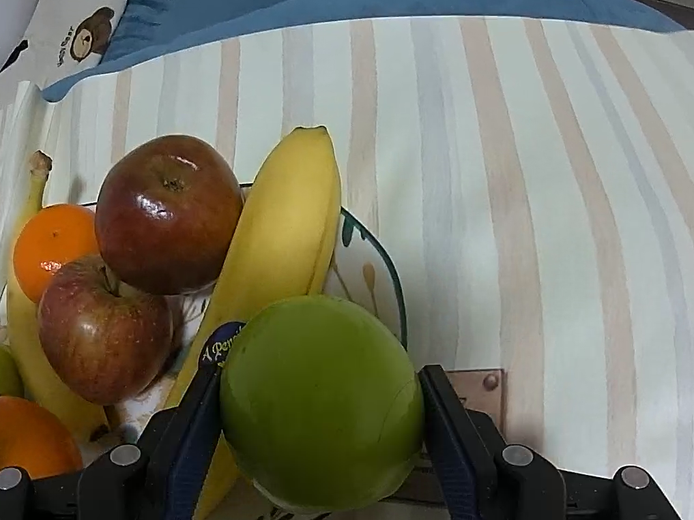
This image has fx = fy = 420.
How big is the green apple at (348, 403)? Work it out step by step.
Real span ≈ 4.9 cm
Edges: (220, 403), (422, 403)
Span in pixels = 422 - 220 = 202 px
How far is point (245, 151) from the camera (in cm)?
20.6
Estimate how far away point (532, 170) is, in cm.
15.2
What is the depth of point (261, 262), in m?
0.14
